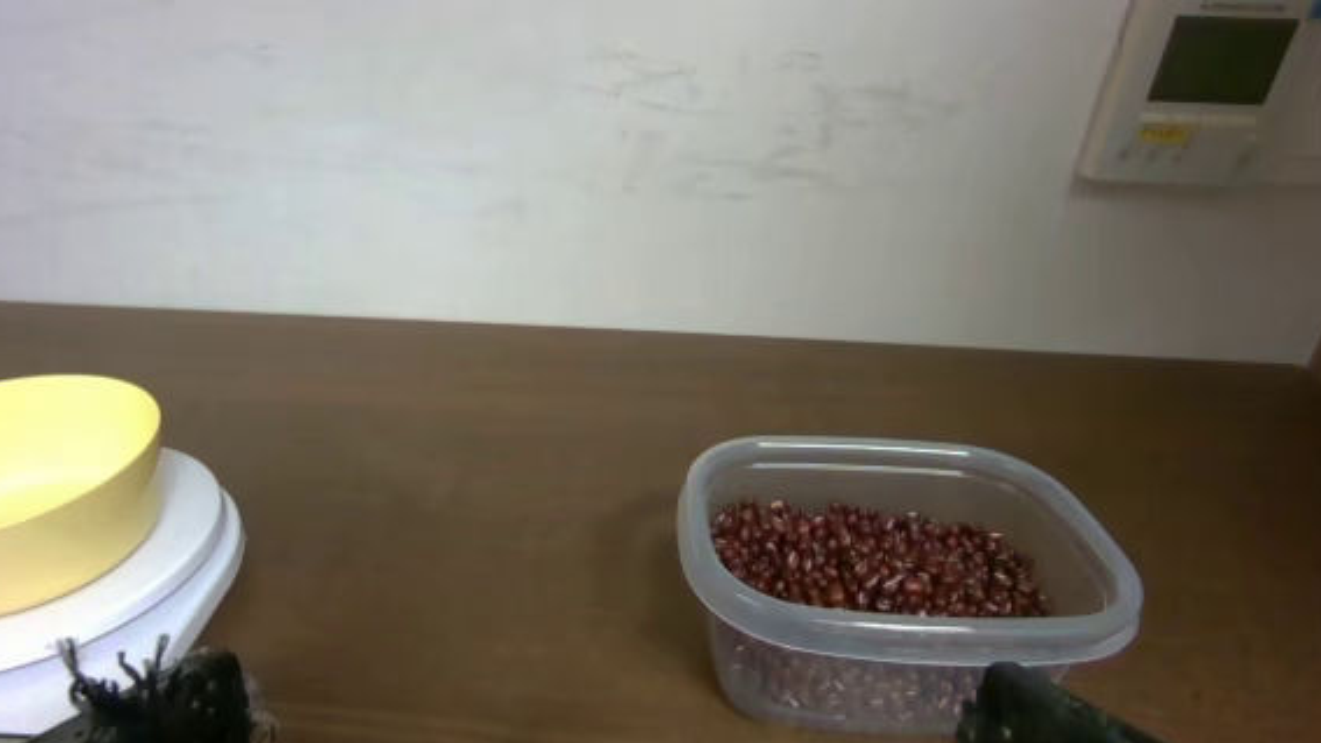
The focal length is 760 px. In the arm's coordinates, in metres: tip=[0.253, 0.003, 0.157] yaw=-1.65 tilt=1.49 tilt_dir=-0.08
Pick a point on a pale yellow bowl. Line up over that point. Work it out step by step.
Pale yellow bowl: pixel (33, 490)
Where the gripper would land: below the picture
Gap right in the picture ≈ -0.259 m
Gap up in the picture ≈ 0.208 m
Picture right, in the arm's axes = (cos(yaw), sin(yaw)) = (cos(-1.65), sin(-1.65)) = (-0.079, -0.997)
Picture up, in the arm's axes = (-sin(yaw), cos(yaw)) = (0.997, -0.079)
Move = gap right × picture right + gap up × picture up = -0.259 × (-0.079, -0.997) + 0.208 × (0.997, -0.079) = (0.228, 0.242) m
Goal = tip + move = (0.253, 0.003) + (0.228, 0.242) = (0.481, 0.245) m
Length of the move = √(0.228² + 0.242²) = 0.332 m
Lined up before moving (within 0.02 m)? 0.332 ≥ 0.02, so no
